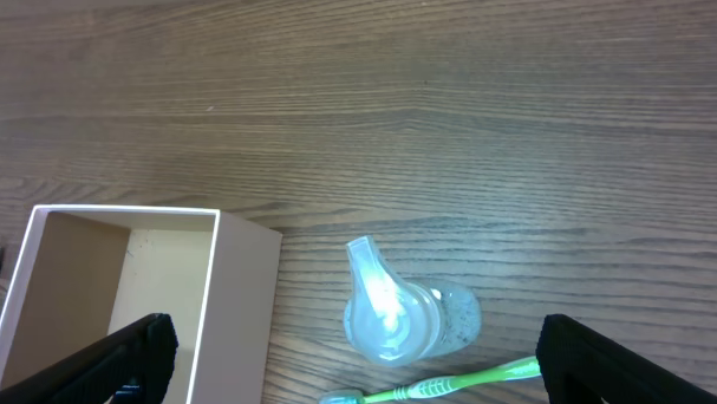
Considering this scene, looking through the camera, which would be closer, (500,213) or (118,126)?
(500,213)

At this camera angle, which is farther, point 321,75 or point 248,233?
point 321,75

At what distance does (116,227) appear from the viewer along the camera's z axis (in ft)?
1.285

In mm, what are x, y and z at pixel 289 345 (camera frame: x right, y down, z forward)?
(-61, 127, 338)

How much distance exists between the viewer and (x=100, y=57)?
50.0 centimetres

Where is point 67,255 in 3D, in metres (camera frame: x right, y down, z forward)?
(-0.264, 0.049, 0.340)

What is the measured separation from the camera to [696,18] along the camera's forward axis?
321 millimetres

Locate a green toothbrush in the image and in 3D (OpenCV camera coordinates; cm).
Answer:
[449,385], at (6.9, 13.9, 29.2)

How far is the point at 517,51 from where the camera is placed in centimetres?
35.4

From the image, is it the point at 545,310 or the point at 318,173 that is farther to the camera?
the point at 318,173

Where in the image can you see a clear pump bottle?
(396, 311)

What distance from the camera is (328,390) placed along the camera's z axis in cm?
32.1

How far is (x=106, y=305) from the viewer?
0.385 metres

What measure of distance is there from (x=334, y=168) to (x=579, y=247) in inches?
8.59

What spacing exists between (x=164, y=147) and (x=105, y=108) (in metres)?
0.120

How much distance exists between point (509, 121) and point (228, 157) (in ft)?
0.924

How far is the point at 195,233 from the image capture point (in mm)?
389

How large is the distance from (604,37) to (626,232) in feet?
0.570

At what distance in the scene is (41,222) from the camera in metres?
0.317
